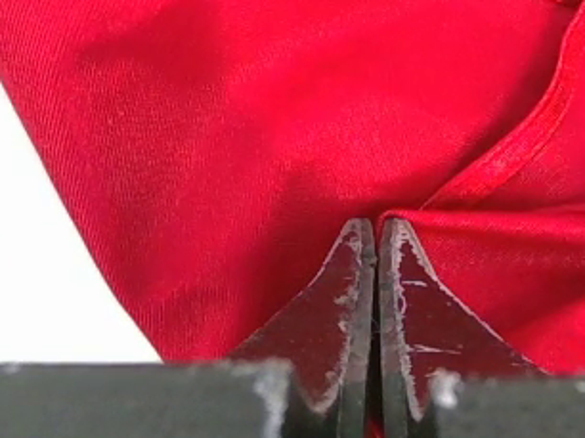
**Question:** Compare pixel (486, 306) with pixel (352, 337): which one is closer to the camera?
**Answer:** Pixel (352, 337).

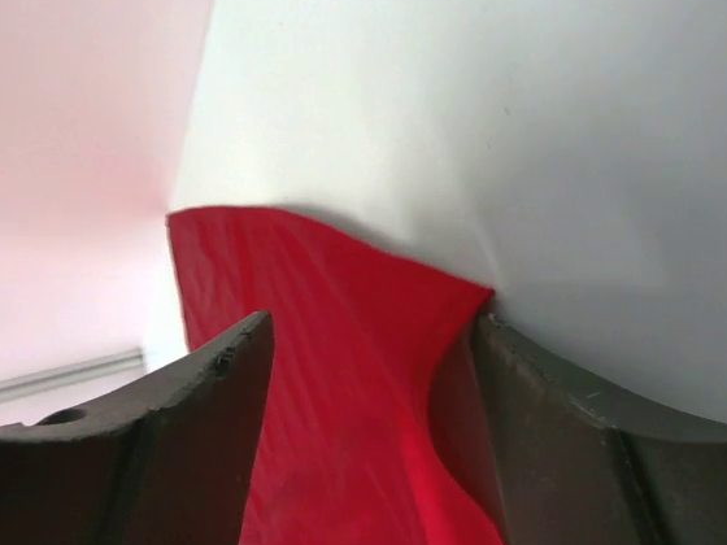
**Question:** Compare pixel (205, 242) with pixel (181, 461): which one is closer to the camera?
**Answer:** Pixel (181, 461).

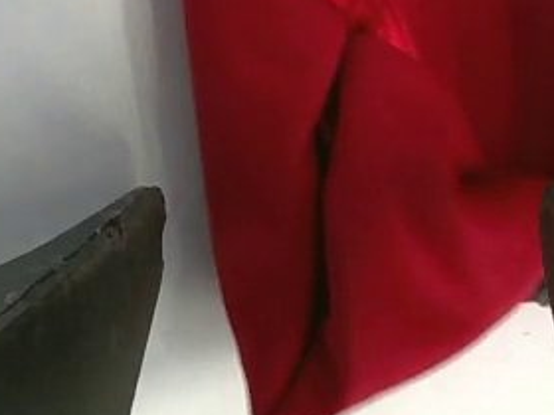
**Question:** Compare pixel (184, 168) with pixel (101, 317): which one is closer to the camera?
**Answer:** Pixel (101, 317).

